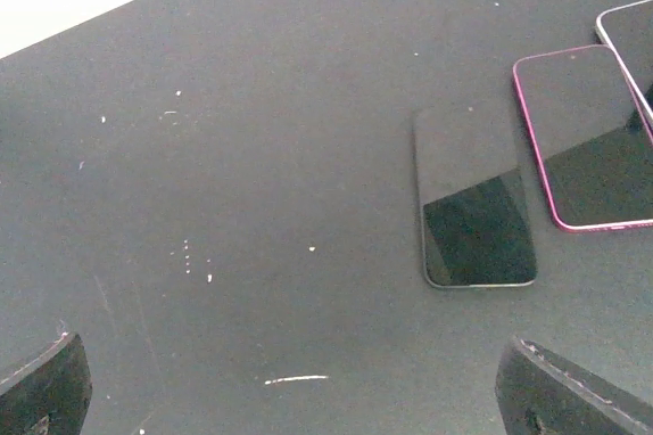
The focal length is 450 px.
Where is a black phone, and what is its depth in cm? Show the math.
Position in the image: (473, 211)
Opposite edges: (420, 202), (523, 191)
Apparent size = √((523 − 420)² + (202 − 191)²) = 104 px
Physical size ≈ 7.0 cm
Distance = focal length × physical size ÷ apparent size = 450 × 7.0 ÷ 104 = 30.3 cm
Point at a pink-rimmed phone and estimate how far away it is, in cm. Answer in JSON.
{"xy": [587, 138], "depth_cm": 30.9}
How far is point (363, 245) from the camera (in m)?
0.32
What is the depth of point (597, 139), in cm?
30.6
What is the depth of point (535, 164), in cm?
31.7
